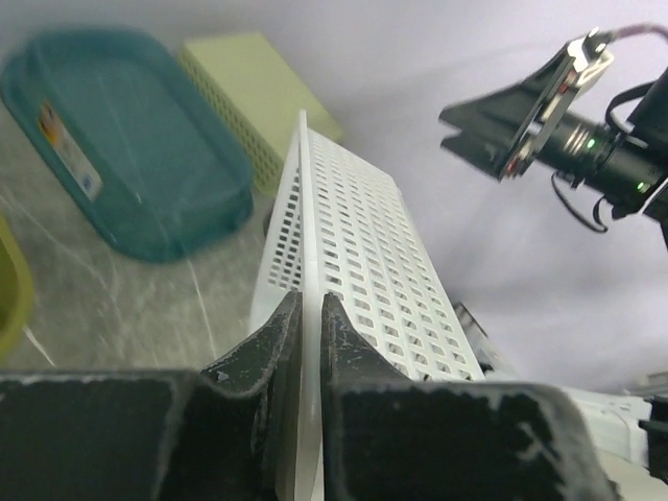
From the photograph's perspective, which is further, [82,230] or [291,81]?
[291,81]

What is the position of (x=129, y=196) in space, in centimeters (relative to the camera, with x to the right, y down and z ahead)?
(-26.4, -7.4, 52.9)

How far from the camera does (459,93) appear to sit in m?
0.723

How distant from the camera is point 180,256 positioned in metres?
0.576

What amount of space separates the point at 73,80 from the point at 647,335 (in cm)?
102.9

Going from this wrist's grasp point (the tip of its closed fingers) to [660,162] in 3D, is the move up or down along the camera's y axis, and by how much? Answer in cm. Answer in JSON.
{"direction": "up", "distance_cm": 10.3}

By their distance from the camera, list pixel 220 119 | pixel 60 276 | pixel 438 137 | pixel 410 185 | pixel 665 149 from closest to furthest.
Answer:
pixel 665 149
pixel 60 276
pixel 220 119
pixel 438 137
pixel 410 185

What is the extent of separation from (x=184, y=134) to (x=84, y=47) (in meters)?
0.180

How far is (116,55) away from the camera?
0.646 m

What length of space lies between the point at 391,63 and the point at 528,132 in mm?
456

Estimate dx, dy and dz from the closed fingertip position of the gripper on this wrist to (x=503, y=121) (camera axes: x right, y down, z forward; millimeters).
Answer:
(164, -146, 244)

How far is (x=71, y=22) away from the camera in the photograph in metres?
0.571

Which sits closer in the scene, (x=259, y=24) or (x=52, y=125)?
(x=52, y=125)

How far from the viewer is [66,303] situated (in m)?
0.471

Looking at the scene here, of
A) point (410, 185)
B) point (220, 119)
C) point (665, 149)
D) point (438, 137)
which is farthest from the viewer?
point (410, 185)

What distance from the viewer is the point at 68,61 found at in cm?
59.9

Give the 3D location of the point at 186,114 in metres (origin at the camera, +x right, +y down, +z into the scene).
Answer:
(-0.253, -0.239, 0.700)

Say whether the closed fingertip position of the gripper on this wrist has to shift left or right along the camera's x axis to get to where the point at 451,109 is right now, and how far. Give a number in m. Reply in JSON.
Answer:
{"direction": "right", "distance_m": 0.118}

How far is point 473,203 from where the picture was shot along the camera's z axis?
792mm

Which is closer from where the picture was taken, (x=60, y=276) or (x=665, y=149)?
(x=665, y=149)

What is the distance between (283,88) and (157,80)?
218mm

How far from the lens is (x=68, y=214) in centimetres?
51.8

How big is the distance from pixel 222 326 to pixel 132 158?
286 mm

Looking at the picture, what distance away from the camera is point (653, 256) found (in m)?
0.654

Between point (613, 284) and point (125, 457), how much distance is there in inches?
33.28

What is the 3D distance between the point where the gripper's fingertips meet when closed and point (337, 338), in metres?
0.052

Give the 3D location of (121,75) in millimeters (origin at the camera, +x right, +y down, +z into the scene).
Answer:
(-344, -289, 658)
